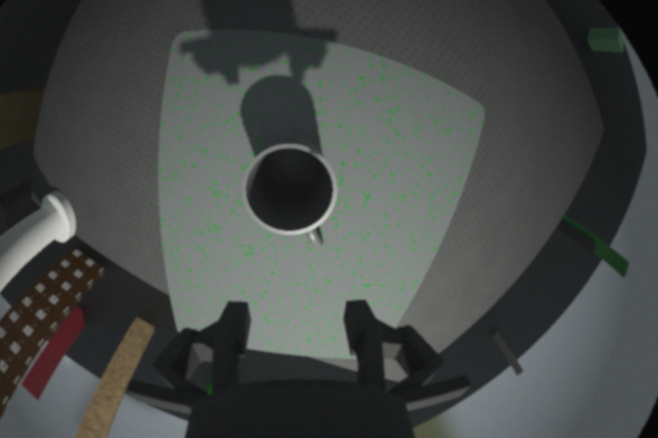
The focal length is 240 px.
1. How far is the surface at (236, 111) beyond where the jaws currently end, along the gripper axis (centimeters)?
Counting only the direction the gripper points, the surface at (236, 111) is ahead of the jaw tips by 18.8 centimeters.
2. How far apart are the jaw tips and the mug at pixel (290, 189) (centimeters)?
The mug at pixel (290, 189) is located 18.2 centimeters from the end effector's fingertips.
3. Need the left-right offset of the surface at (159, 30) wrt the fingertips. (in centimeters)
Measured left/right from the fingertips, the surface at (159, 30) sits 16.0 centimeters left.
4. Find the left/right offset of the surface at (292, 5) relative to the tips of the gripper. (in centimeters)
Taken left-right from the claw, the surface at (292, 5) is located 0.3 centimeters left.
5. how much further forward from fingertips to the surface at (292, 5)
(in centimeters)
The axial distance from the jaws to the surface at (292, 5) is 18.9 centimeters.
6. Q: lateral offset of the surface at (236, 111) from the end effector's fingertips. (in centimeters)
For the fingers to line up with the surface at (236, 111), the hand should shift 6.4 centimeters left.
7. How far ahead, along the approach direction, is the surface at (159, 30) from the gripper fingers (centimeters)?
Counting only the direction the gripper points, the surface at (159, 30) is ahead of the jaw tips by 19.1 centimeters.
